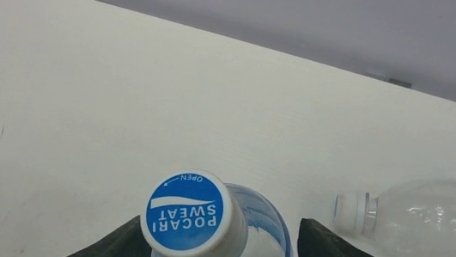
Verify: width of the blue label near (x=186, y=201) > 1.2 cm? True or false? true
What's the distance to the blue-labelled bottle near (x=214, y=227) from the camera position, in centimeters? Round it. 11 cm or so.
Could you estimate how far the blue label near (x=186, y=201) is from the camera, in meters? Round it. 0.11 m or so.
